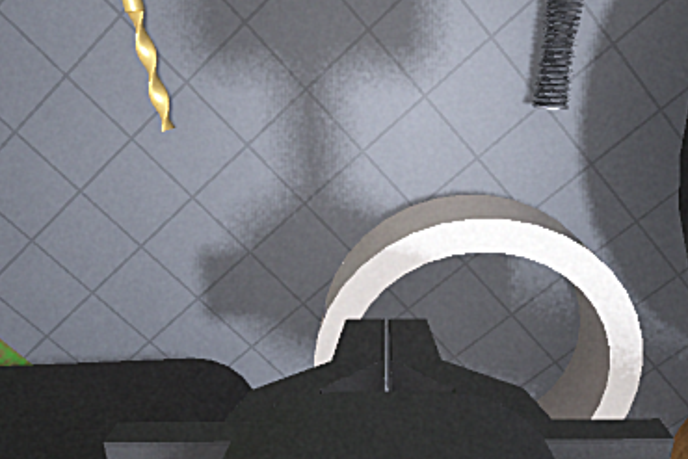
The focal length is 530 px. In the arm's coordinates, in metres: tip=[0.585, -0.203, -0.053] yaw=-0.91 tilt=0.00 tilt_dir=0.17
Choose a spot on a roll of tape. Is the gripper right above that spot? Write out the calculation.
Roll of tape: pixel (510, 229)
Going straight down, the gripper lands at: (385, 289)
Offset right in the image ≈ 0.033 m
Offset up in the image ≈ 0.028 m
Image right, in the arm's axes = (cos(yaw), sin(yaw)) = (cos(-0.91), sin(-0.91)) = (0.614, -0.790)
Image up, in the arm's axes = (-sin(yaw), cos(yaw)) = (0.790, 0.614)
Move = offset right · image right + offset up · image up = 0.033 · (0.614, -0.790) + 0.028 · (0.790, 0.614) = (0.042, -0.009) m
New position = tip + move = (0.585, -0.203) + (0.042, -0.009) = (0.627, -0.212) m
Length of the move = √(0.042² + (-0.009)²) = 0.043 m
Lined up (within 0.02 m)? 0.043 ≥ 0.02, so no
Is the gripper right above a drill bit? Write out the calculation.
Drill bit: pixel (132, 4)
Going straight down, the gripper lands at: (385, 289)
Offset right in the image ≈ -0.066 m
Offset up in the image ≈ 0.086 m
Image right, in the arm's axes = (cos(yaw), sin(yaw)) = (cos(-0.91), sin(-0.91)) = (0.614, -0.790)
Image up, in the arm's axes = (-sin(yaw), cos(yaw)) = (0.790, 0.614)
Move = offset right · image right + offset up · image up = -0.066 · (0.614, -0.790) + 0.086 · (0.790, 0.614) = (0.027, 0.105) m
New position = tip + move = (0.585, -0.203) + (0.027, 0.105) = (0.612, -0.098) m
Length of the move = √(0.027² + 0.105²) = 0.108 m
Lined up (within 0.02 m)? 0.108 ≥ 0.02, so no
